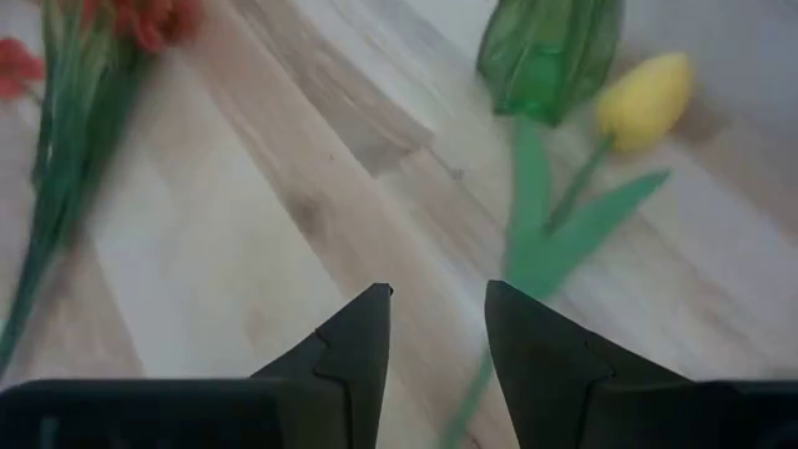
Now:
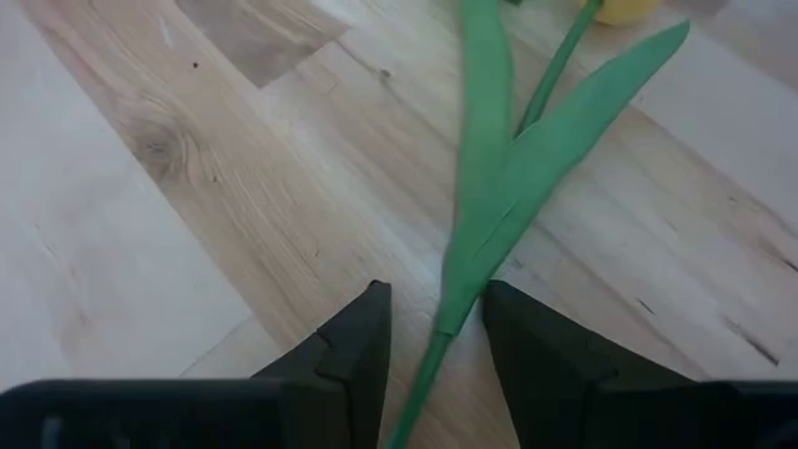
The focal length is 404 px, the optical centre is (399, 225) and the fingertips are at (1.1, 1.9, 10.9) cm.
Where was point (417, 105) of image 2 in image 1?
[479, 198]
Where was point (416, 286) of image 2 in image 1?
[472, 321]
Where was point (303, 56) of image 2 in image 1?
[402, 156]
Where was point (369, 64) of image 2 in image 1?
[447, 164]
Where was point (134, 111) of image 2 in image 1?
[289, 186]
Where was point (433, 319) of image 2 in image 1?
[480, 344]
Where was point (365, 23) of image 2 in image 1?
[445, 132]
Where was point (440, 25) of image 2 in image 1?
[498, 140]
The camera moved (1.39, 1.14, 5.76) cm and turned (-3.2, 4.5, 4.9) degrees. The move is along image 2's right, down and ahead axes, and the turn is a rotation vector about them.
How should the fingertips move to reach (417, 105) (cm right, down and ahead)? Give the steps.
Same point in image 1: (479, 198)
Lens distortion: small
Without the rotation = (479, 198) rotated by (3.2, -4.5, -4.9) degrees = (443, 170)
Disparity in y = 170 - 105 = 65 px
Pixels from centre = 170 - 225 = -55 px
Depth = (focal length * move down - pixels from centre * move ahead) / disparity = (404 * 1.14 - (-55) * 5.76) / 65 = (460.56 - (-316.8)) / 65 = 777.36 / 65 = 12.0 cm
Right of the camera = (x - centre x) * depth / focal length = (417 - 399) * 12.0 / 404 = 0.5 cm
Down from the camera = (y - centre y) * depth / focal length = (105 - 225) * 12.0 / 404 = -3.6 cm
From the fingertips = (right, down, depth) - fingertips = (0.5, -3.6, 12.0) - (1.1, 1.9, 10.9) = (-0.6, -5.5, 1.1) cm
Between the fingers? no
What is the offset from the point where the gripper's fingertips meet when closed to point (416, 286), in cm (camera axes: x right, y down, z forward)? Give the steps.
Same point in image 1: (472, 321)
Lens distortion: small
Without the rotation = (472, 321) rotated by (3.2, -4.5, -4.9) degrees = (446, 291)
Disparity in x = 446 - 416 = 30 px
Pixels from centre = 446 - 399 = 47 px
Depth = (focal length * move right - pixels from centre * move ahead) / disparity = (404 * 1.39 - 47 * 5.76) / 30 = (561.56 - 270.72) / 30 = 290.84 / 30 = 9.7 cm
Right of the camera = (x - centre x) * depth / focal length = (416 - 399) * 9.7 / 404 = 0.4 cm
Down from the camera = (y - centre y) * depth / focal length = (286 - 225) * 9.7 / 404 = 1.5 cm
From the fingertips = (right, down, depth) - fingertips = (0.4, 1.5, 9.7) - (1.1, 1.9, 10.9) = (-0.7, -0.4, -1.2) cm
Between the fingers? yes
